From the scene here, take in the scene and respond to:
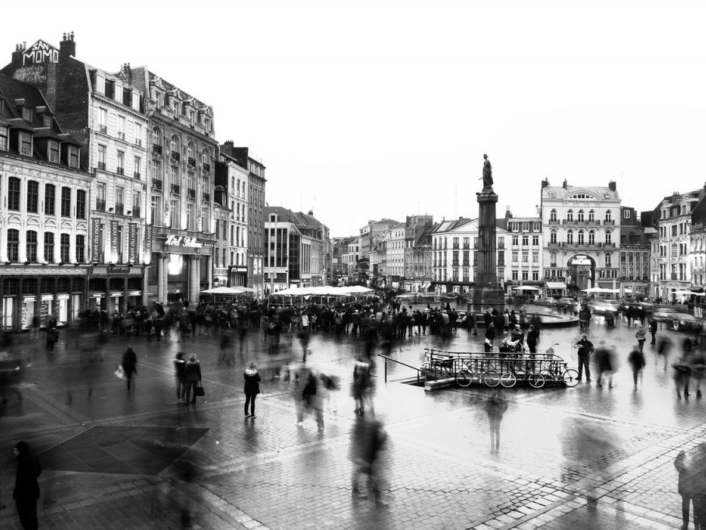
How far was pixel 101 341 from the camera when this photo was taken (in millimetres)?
20896

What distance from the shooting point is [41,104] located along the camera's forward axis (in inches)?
1640

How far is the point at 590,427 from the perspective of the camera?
46.5 ft

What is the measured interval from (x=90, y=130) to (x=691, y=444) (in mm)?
39817

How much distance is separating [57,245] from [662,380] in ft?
110

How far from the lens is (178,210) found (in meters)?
52.8

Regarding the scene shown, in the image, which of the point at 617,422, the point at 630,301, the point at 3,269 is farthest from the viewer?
the point at 630,301

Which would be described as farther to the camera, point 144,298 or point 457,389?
point 144,298

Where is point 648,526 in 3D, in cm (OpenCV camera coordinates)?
(418, 370, 878)

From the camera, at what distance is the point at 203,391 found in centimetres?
1667

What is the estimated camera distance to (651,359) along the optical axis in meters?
25.3

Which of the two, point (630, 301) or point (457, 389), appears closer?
point (457, 389)

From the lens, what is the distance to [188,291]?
54781 mm

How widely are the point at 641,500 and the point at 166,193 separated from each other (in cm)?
4683

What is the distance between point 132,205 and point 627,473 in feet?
136

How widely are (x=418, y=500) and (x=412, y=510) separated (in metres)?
0.42

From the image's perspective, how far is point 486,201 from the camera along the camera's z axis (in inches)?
1782

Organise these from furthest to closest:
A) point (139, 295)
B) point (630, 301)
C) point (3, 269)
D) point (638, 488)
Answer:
point (630, 301), point (139, 295), point (3, 269), point (638, 488)

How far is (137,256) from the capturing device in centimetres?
4578

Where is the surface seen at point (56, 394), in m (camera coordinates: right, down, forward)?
(-8.28, 3.61, 16.98)

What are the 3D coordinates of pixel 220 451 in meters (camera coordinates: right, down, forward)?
(-2.62, 3.68, 12.06)

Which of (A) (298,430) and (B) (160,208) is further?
(B) (160,208)

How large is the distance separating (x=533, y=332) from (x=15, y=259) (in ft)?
93.4
